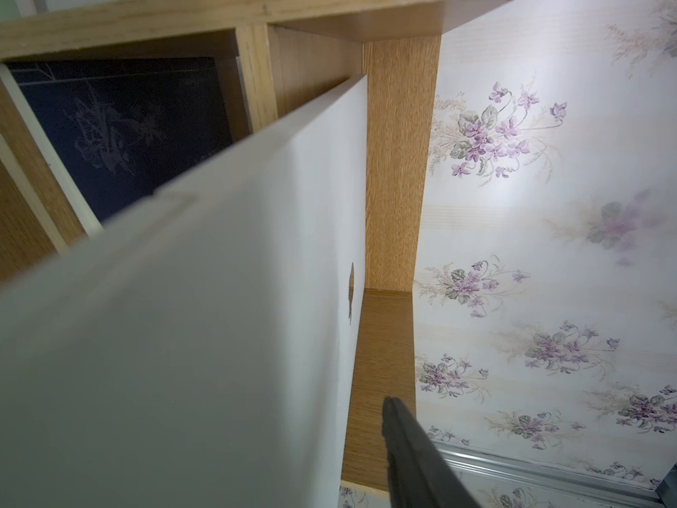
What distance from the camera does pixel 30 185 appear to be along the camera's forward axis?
0.149 metres

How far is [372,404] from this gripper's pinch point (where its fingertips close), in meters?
0.231

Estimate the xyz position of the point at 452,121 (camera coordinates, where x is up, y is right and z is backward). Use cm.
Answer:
(17.2, 15.6, -40.1)

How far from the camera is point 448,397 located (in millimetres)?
653

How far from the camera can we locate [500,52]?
0.354 m

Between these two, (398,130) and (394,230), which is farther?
(394,230)

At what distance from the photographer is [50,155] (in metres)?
0.151

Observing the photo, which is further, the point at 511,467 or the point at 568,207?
the point at 511,467

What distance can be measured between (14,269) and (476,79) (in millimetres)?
548

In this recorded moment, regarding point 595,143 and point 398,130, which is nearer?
point 398,130

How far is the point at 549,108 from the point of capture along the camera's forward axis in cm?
37.2

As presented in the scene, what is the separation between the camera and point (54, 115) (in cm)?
15.0

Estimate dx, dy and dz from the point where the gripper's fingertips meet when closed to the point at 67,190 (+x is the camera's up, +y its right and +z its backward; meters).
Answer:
(0.085, -0.158, -0.066)

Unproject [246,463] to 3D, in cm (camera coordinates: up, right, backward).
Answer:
(-4.3, -2.0, -6.1)

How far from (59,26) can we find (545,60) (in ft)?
1.483

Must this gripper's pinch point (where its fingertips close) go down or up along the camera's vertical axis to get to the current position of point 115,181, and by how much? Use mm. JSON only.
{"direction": "up", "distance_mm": 95}

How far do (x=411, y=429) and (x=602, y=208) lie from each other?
49.4cm

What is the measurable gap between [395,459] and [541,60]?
1.459 feet

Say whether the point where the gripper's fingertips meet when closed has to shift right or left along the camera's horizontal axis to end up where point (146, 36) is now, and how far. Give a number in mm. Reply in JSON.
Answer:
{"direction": "left", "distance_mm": 63}

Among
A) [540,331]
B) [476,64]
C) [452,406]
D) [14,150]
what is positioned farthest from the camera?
[452,406]

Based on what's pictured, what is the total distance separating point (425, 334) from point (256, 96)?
0.566 m

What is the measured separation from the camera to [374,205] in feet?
1.251

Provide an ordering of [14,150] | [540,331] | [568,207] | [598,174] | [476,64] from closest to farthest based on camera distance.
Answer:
[14,150], [476,64], [598,174], [568,207], [540,331]

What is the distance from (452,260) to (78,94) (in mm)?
498

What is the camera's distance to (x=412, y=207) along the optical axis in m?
0.373

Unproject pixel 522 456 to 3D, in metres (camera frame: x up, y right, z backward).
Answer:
(-0.435, 0.421, -0.683)

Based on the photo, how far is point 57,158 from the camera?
152 millimetres
